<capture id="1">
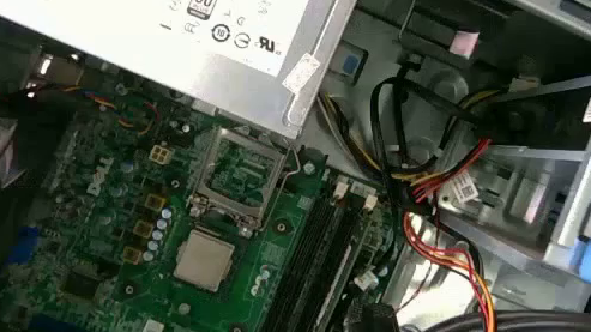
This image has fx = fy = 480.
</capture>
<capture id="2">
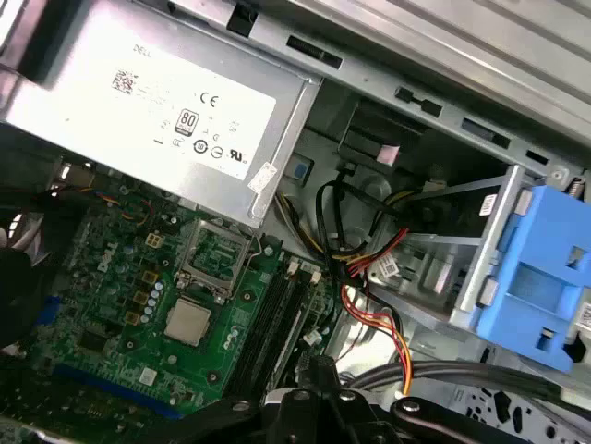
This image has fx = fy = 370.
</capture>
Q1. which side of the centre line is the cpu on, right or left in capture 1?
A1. left

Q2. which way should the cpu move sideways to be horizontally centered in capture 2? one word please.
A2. right

